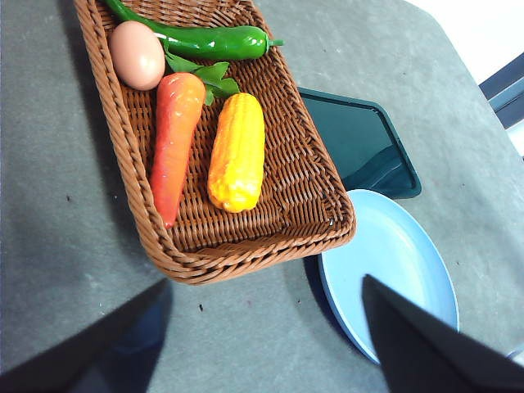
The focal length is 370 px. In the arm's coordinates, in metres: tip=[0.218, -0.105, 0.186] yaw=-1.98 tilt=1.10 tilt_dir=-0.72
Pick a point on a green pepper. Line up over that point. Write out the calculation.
Green pepper: pixel (205, 42)
Spot straight below the gripper: (133, 385)
Error right in the picture ~ -0.010 m, after correcting for the viewing angle (in raw pixels, the point is right of the landing spot)
Error up in the picture ~ 0.299 m
Picture right, in the arm's axes = (cos(yaw), sin(yaw)) = (cos(-1.98), sin(-1.98)) = (-0.398, -0.917)
Picture up, in the arm's axes = (-sin(yaw), cos(yaw)) = (0.917, -0.398)
Move = error right * picture right + error up * picture up = -0.010 * (-0.398, -0.917) + 0.299 * (0.917, -0.398) = (0.278, -0.110) m
Goal = tip + move = (0.218, -0.105) + (0.278, -0.110) = (0.496, -0.215) m
Distance to move = sqrt(0.278**2 + (-0.110)**2) = 0.299 m
Lined up to begin with (within 0.02 m)? 0.299 >= 0.02, so no
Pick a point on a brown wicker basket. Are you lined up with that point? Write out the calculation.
Brown wicker basket: pixel (327, 225)
Spot straight below the gripper: (133, 385)
Error right in the picture ~ 0.129 m
Error up in the picture ~ 0.131 m
Picture right, in the arm's axes = (cos(yaw), sin(yaw)) = (cos(-1.98), sin(-1.98)) = (-0.398, -0.917)
Picture up, in the arm's axes = (-sin(yaw), cos(yaw)) = (0.917, -0.398)
Move = error right * picture right + error up * picture up = 0.129 * (-0.398, -0.917) + 0.131 * (0.917, -0.398) = (0.069, -0.170) m
Goal = tip + move = (0.218, -0.105) + (0.069, -0.170) = (0.287, -0.275) m
Distance to move = sqrt(0.069**2 + (-0.170)**2) = 0.183 m
Lined up (within 0.02 m)? 0.183 >= 0.02, so no
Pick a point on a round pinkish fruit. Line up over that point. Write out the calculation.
Round pinkish fruit: pixel (137, 55)
Spot straight below the gripper: (133, 385)
Error right in the picture ~ -0.064 m
Error up in the picture ~ 0.230 m
Picture right, in the arm's axes = (cos(yaw), sin(yaw)) = (cos(-1.98), sin(-1.98)) = (-0.398, -0.917)
Picture up, in the arm's axes = (-sin(yaw), cos(yaw)) = (0.917, -0.398)
Move = error right * picture right + error up * picture up = -0.064 * (-0.398, -0.917) + 0.230 * (0.917, -0.398) = (0.236, -0.033) m
Goal = tip + move = (0.218, -0.105) + (0.236, -0.033) = (0.454, -0.138) m
Distance to move = sqrt(0.236**2 + (-0.033)**2) = 0.238 m
Lined up to begin with (within 0.02 m)? 0.238 >= 0.02, so no
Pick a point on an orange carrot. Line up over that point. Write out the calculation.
Orange carrot: pixel (176, 143)
Spot straight below the gripper: (133, 385)
Error right in the picture ~ -0.016 m, after correcting for the viewing angle (in raw pixels, the point is right of the landing spot)
Error up in the picture ~ 0.163 m
Picture right, in the arm's axes = (cos(yaw), sin(yaw)) = (cos(-1.98), sin(-1.98)) = (-0.398, -0.917)
Picture up, in the arm's axes = (-sin(yaw), cos(yaw)) = (0.917, -0.398)
Move = error right * picture right + error up * picture up = -0.016 * (-0.398, -0.917) + 0.163 * (0.917, -0.398) = (0.156, -0.050) m
Goal = tip + move = (0.218, -0.105) + (0.156, -0.050) = (0.374, -0.155) m
Distance to move = sqrt(0.156**2 + (-0.050)**2) = 0.164 m
Lined up to begin with (within 0.02 m)? 0.164 >= 0.02, so no
